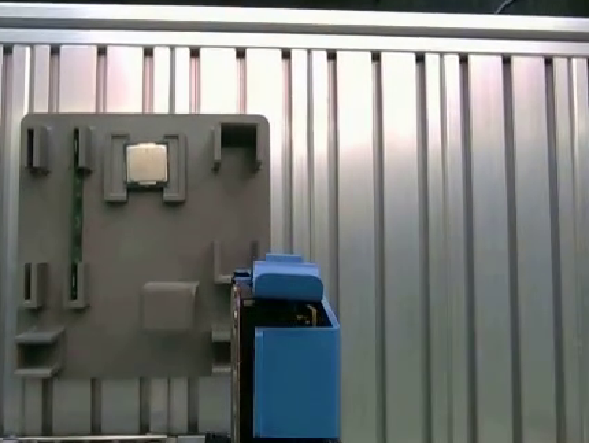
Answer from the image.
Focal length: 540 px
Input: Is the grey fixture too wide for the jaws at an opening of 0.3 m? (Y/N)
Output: N
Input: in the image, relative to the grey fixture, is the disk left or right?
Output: right
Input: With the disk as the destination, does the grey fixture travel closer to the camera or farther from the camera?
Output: closer
